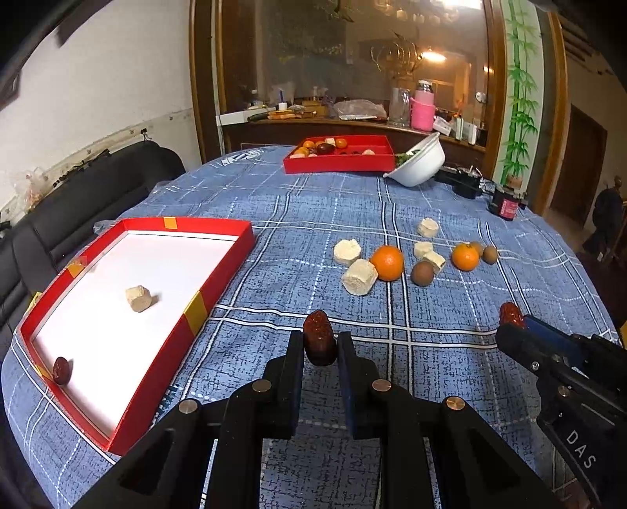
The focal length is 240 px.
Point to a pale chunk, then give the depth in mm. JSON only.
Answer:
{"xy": [137, 298], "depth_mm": 175}

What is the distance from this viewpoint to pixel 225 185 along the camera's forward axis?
1.432ft

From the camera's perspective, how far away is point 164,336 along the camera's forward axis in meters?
0.171

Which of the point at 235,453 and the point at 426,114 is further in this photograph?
the point at 426,114

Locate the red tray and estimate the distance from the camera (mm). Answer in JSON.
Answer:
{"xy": [220, 274], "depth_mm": 205}

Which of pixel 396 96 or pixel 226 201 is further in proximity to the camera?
pixel 396 96

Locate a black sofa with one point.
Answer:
(78,204)

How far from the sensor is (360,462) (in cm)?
10.8

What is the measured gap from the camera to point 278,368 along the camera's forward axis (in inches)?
3.52

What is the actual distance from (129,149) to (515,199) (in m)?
1.523

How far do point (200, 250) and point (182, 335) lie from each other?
13.4cm

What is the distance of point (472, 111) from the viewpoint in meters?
0.598

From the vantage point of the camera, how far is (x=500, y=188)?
1.105ft

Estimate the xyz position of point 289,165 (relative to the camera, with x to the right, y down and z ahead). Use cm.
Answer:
(-5.2, -23.5, 46.4)

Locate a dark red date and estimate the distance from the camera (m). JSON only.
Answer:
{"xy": [319, 343], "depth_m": 0.112}

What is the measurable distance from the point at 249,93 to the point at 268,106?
0.749 ft

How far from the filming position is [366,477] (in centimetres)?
10.0

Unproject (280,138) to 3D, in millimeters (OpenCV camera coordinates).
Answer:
(-144, -583, 883)

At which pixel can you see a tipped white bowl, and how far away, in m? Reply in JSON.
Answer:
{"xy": [419, 166], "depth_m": 0.355}

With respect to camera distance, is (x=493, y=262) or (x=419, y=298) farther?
(x=493, y=262)

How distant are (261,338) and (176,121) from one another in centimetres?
165.0

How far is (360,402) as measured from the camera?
0.073 meters
